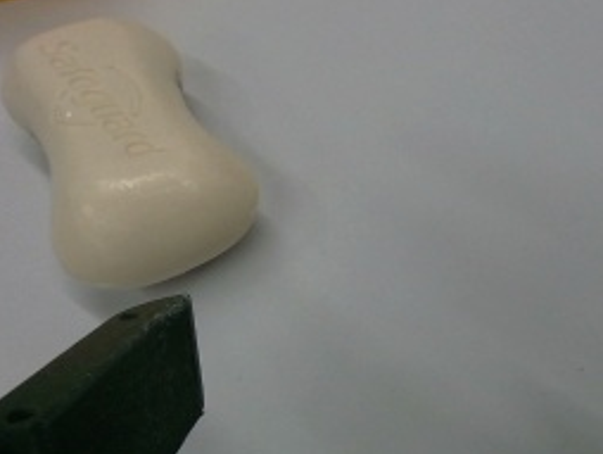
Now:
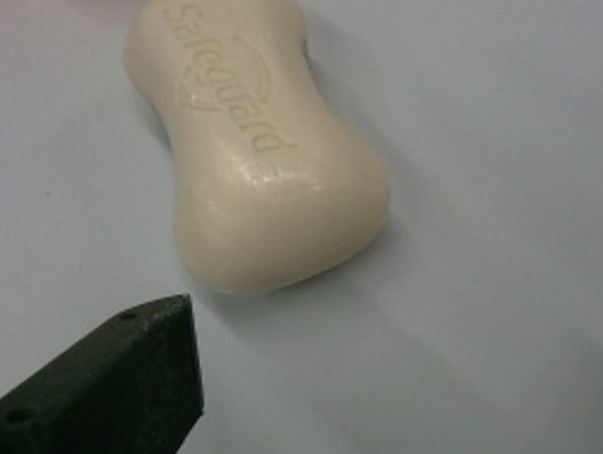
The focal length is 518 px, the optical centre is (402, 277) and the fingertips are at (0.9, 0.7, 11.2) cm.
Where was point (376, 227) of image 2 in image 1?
[247, 219]
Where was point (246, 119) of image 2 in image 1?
[119, 130]
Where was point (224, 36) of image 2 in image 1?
[98, 66]
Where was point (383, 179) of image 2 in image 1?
[250, 179]
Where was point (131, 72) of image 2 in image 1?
[9, 106]
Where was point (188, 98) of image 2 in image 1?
[64, 116]
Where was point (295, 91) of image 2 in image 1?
[166, 108]
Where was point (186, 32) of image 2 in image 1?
[61, 63]
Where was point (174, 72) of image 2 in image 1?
[50, 96]
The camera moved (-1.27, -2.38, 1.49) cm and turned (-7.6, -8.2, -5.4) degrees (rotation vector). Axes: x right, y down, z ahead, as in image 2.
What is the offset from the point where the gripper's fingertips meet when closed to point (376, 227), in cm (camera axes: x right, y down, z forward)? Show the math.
In image 1: (247, 219)
Lens distortion: small
Corrected for the turn = (247, 219) rotated by (7.6, 8.2, 5.4) degrees = (331, 140)
Disparity in y = 140 - 227 = -87 px
Pixels from centre = 140 - 277 = -137 px
Depth = (focal length * move down - pixels from centre * move ahead) / disparity = (518 * (-2.38) - (-137) * 1.49) / (-87) = (-1232.84 - (-204.13)) / (-87) = -1028.71 / (-87) = 11.8 cm
Right of the camera = (x - centre x) * depth / focal length = (376 - 402) * 11.8 / 518 = -0.6 cm
Down from the camera = (y - centre y) * depth / focal length = (227 - 277) * 11.8 / 518 = -1.1 cm
Offset = (right, down, depth) - fingertips = (-0.6, -1.1, 11.8) - (0.9, 0.7, 11.2) = (-1.5, -1.8, 0.6) cm
Is that point where the fingertips would close? maybe
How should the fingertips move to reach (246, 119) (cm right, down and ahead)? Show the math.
In image 1: (119, 130)
Lens distortion: small
Corrected for the turn = (119, 130) rotated by (7.6, 8.2, 5.4) degrees = (215, 42)
Disparity in y = 42 - 119 = -77 px
Pixels from centre = 42 - 277 = -235 px
Depth = (focal length * move down - pixels from centre * move ahead) / disparity = (518 * (-2.38) - (-235) * 1.49) / (-77) = (-1232.84 - (-350.15)) / (-77) = -882.69 / (-77) = 11.5 cm
Right of the camera = (x - centre x) * depth / focal length = (246 - 402) * 11.5 / 518 = -3.5 cm
Down from the camera = (y - centre y) * depth / focal length = (119 - 277) * 11.5 / 518 = -3.5 cm
Offset = (right, down, depth) - fingertips = (-3.5, -3.5, 11.5) - (0.9, 0.7, 11.2) = (-4.4, -4.2, 0.3) cm
Is that point where the fingertips would close? no
